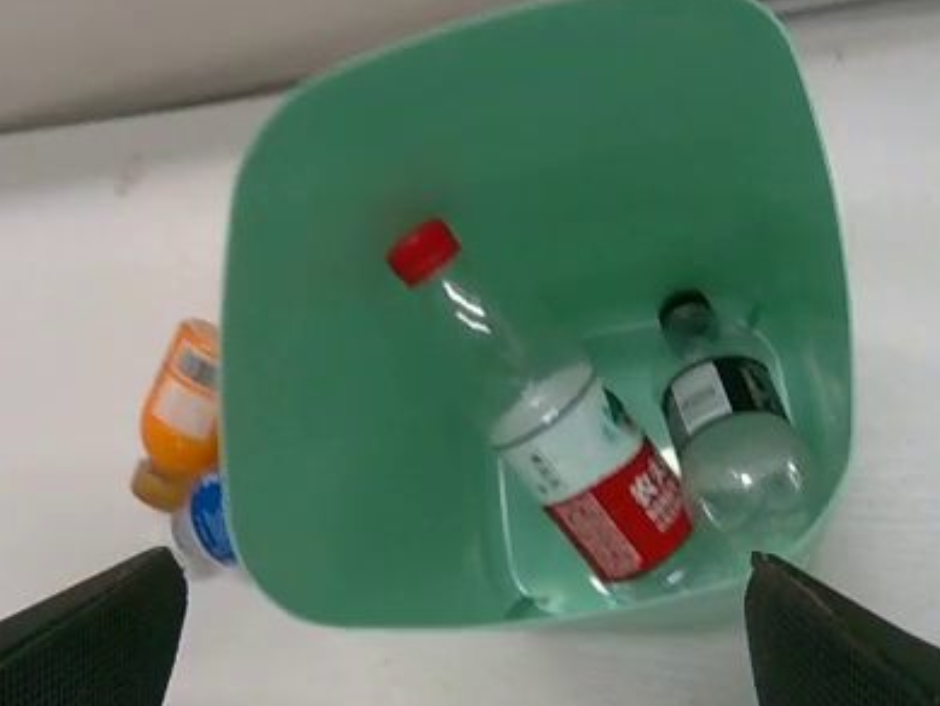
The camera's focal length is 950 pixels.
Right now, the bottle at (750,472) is 295 millimeters from the gripper tips.
